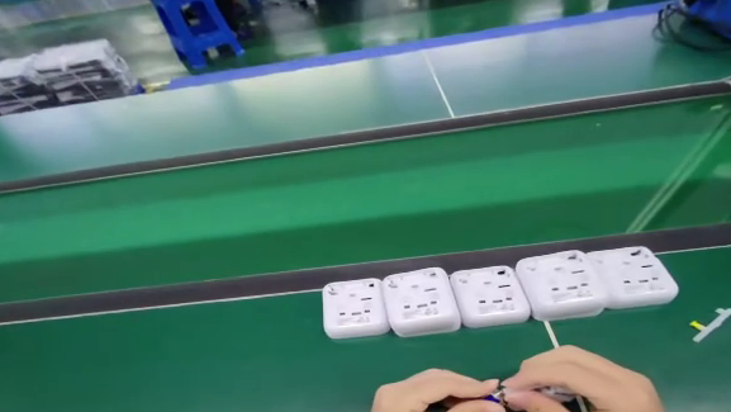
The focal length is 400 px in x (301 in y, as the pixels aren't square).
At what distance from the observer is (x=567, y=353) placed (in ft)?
0.793

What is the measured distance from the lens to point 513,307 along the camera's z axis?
34.5 centimetres

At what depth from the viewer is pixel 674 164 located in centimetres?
78.6

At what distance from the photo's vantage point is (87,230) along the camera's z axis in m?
0.698

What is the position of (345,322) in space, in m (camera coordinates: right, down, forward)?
(-0.019, 0.143, 0.354)

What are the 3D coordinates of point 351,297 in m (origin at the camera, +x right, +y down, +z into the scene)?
(-0.014, 0.119, 0.383)

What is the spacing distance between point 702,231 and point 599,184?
367 millimetres

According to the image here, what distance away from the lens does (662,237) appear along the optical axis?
1.360ft

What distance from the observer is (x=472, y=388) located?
238mm

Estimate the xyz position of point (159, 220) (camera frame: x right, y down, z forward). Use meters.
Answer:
(-0.335, 0.036, 0.683)

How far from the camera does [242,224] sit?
0.676 m

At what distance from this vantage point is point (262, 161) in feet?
2.156

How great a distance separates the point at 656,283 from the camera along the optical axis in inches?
13.61
